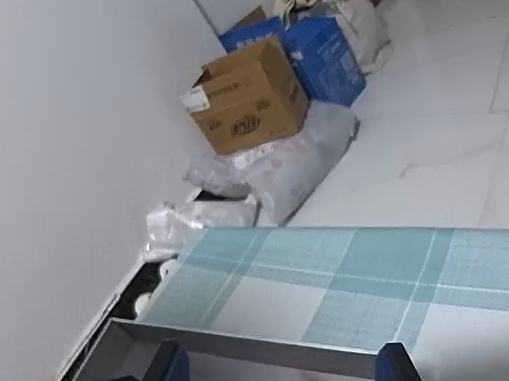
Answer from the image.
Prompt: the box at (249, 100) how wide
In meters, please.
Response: Approximately 0.29 meters

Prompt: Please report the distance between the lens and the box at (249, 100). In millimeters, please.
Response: Approximately 1045 millimeters

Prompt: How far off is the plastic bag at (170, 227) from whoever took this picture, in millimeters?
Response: Approximately 1070 millimeters

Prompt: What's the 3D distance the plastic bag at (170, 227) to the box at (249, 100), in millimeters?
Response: Approximately 375 millimeters

